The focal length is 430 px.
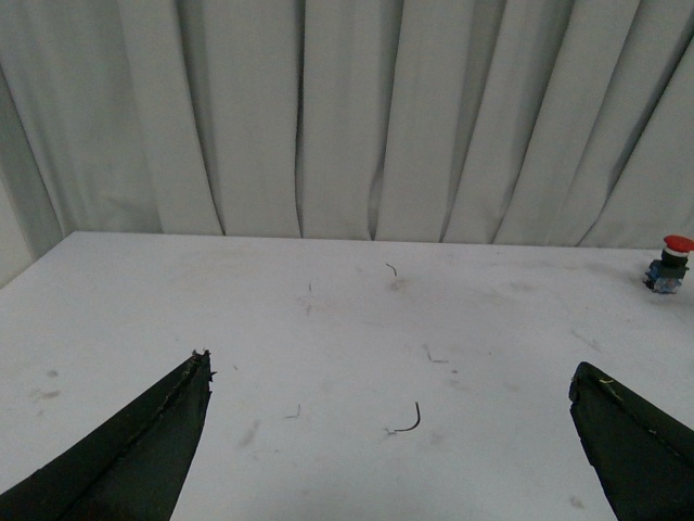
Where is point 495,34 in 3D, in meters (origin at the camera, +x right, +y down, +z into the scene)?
(0.181, -0.285, 0.527)

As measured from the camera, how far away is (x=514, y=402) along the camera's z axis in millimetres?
427

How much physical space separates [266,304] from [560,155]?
0.447 m

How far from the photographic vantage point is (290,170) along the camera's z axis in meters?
0.617

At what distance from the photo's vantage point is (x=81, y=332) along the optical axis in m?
0.492

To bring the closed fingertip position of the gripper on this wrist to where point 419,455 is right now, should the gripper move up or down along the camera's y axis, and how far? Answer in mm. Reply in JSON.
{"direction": "down", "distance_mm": 141}

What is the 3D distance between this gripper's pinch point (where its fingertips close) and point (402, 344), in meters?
0.402

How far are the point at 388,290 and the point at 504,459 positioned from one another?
0.266 m

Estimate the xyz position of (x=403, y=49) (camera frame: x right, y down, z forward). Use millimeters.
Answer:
(69, -264, 523)

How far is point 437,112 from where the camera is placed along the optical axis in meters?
0.569

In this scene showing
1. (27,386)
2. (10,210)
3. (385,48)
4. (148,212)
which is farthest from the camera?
(148,212)

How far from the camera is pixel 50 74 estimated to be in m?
0.544

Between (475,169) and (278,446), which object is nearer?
(278,446)

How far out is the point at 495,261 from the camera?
66.3 centimetres

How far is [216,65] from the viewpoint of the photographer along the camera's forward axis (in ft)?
1.758

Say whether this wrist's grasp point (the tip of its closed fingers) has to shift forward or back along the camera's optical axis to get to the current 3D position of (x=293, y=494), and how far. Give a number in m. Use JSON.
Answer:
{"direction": "forward", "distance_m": 0.237}

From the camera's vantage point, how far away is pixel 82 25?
1.698 feet

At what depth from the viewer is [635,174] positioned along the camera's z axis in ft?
2.038

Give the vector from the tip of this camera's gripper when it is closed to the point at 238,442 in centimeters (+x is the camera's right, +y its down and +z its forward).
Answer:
(-10.5, 13.2, 27.5)

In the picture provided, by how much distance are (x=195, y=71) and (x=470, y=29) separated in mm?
344

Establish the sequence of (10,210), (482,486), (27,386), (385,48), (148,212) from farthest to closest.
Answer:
(148,212) → (10,210) → (385,48) → (27,386) → (482,486)

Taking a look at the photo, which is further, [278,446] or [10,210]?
[10,210]

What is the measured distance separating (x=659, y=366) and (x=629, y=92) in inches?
13.61

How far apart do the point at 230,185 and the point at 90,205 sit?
9.00 inches

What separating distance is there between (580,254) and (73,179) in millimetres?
791

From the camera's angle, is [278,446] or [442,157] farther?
[442,157]

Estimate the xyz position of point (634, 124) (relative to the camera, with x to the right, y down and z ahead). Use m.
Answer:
(0.391, -0.194, 0.583)
